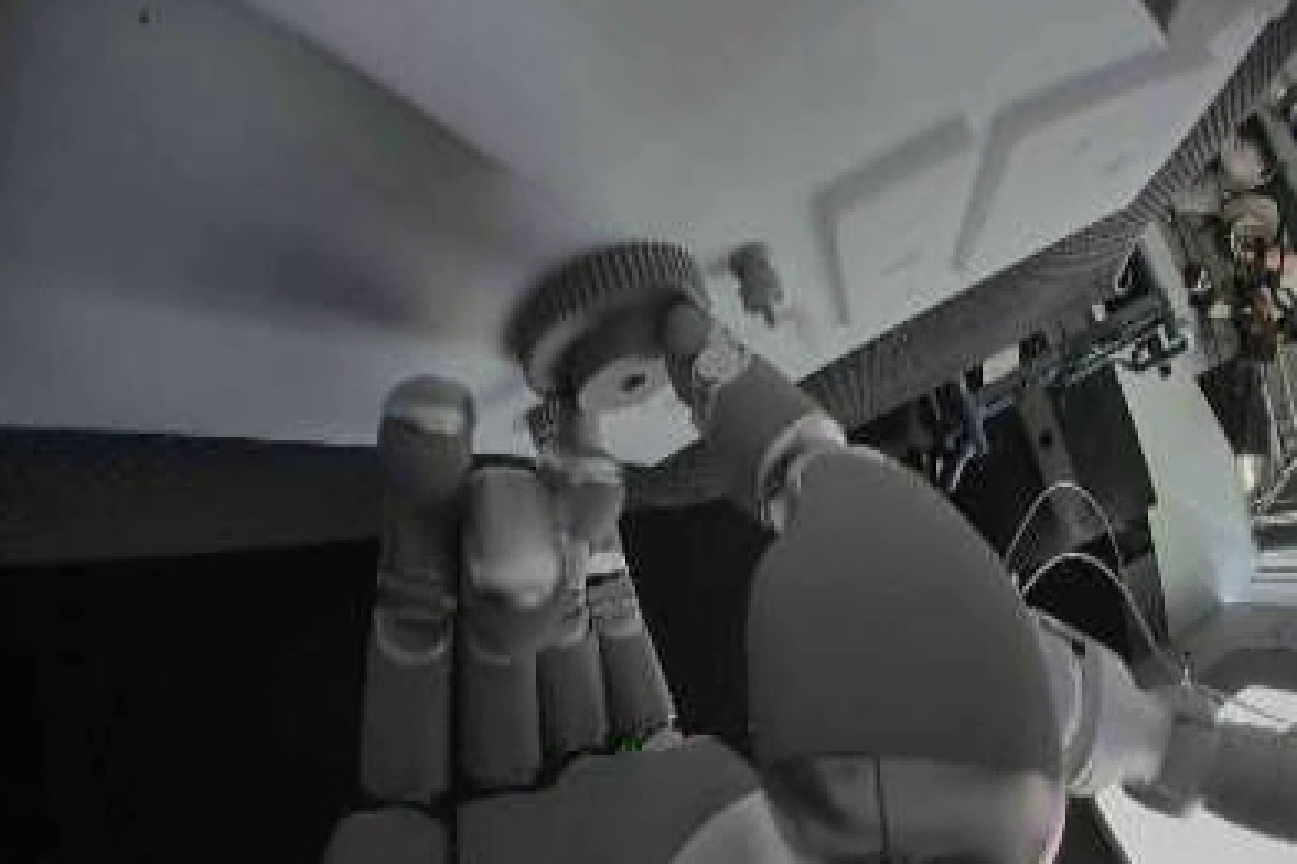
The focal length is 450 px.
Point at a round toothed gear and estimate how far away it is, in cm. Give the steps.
Pixel: (593, 329)
Edge pixels: (525, 370), (702, 281)
Size in the image = √((702 − 525)² + (370 − 281)²) = 198 px
Actual size ≈ 5.5 cm
Distance from the camera = focal length × actual size ÷ size in the image = 450 × 5.5 ÷ 198 = 12.5 cm
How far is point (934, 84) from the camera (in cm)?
8.4
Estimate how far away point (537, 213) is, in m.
0.088
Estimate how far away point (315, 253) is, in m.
0.066
